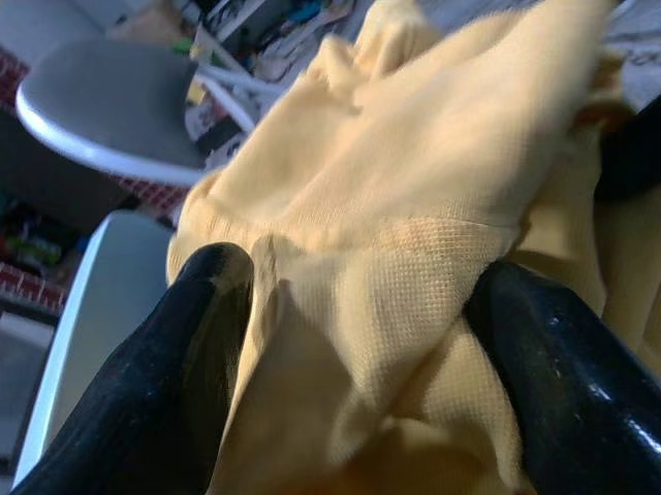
Depth reading at the spot at pixel (392, 307)?
1: 8.0 cm 2: 2.7 cm 3: 4.7 cm
1
Next, the distance between the spot at pixel (476, 128) and the spot at pixel (392, 307).
1: 4.9 cm 2: 9.8 cm 3: 19.6 cm
1
The spot at pixel (476, 128) or the spot at pixel (25, 461): which one is farther away from the camera?
1: the spot at pixel (476, 128) 2: the spot at pixel (25, 461)
2
Distance, the spot at pixel (442, 381) to the spot at pixel (331, 322)?
1: 2.4 cm 2: 4.2 cm
1
